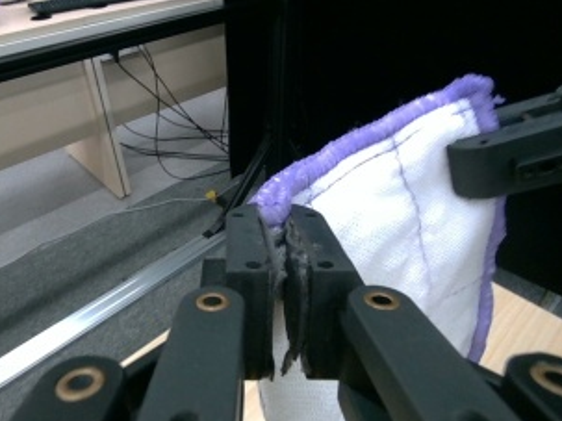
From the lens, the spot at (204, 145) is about 202.7 cm away.
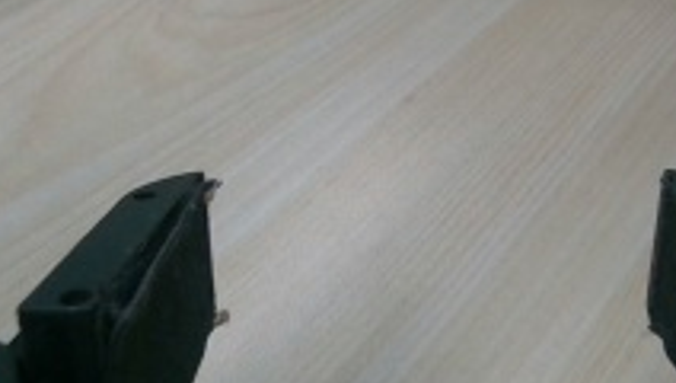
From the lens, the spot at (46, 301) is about 6.6 cm away.
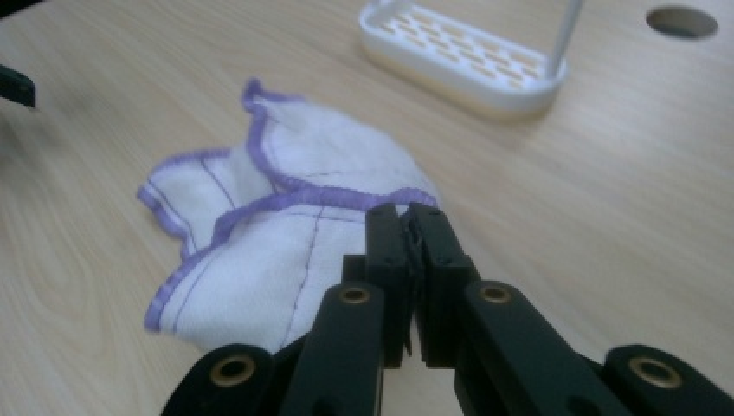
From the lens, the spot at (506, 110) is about 24.6 cm away.
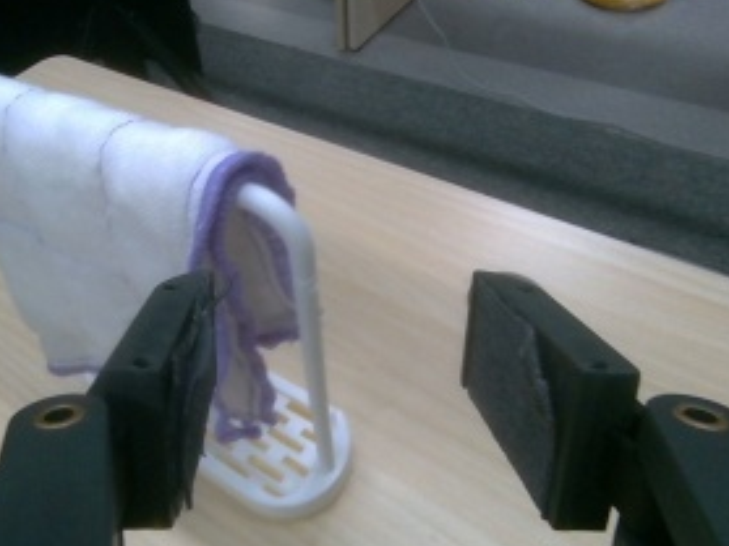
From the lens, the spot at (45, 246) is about 19.7 cm away.
